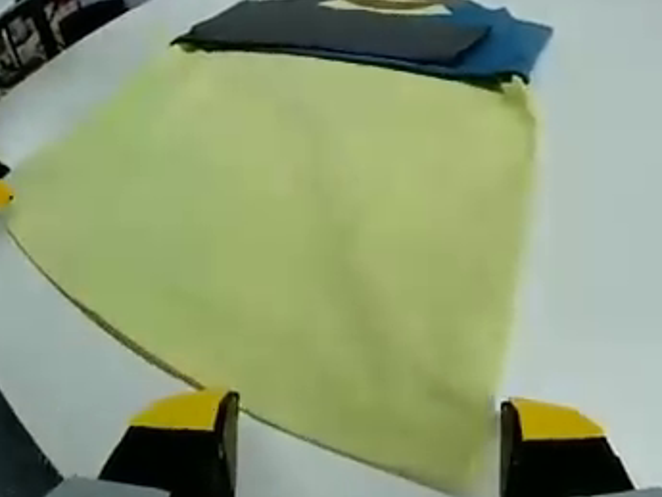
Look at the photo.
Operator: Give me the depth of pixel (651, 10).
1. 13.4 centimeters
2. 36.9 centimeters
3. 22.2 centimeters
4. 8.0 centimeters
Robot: 2.
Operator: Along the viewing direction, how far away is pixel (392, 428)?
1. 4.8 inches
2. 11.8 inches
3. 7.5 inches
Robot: 1.
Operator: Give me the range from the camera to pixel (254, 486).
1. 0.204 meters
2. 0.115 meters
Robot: 2.
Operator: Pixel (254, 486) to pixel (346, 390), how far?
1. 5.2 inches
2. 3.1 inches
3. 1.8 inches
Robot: 3.
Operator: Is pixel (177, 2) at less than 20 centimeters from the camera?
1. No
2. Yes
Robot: 1.
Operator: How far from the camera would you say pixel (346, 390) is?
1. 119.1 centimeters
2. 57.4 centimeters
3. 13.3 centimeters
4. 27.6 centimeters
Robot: 3.
